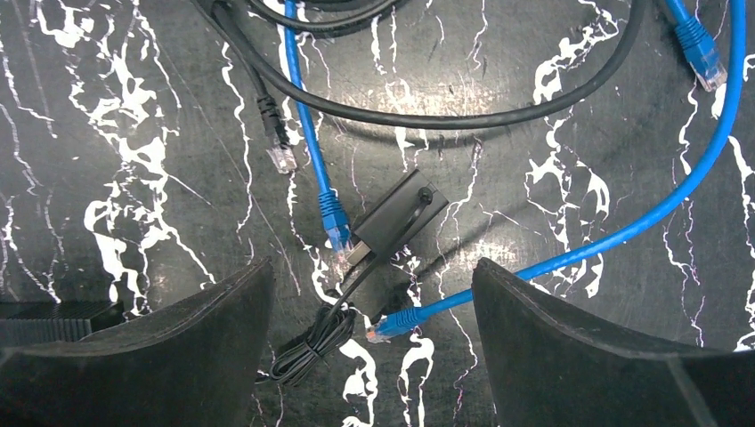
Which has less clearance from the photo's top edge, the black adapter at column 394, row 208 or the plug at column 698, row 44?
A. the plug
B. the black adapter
A
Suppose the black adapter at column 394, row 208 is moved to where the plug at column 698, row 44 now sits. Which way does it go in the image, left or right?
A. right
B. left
A
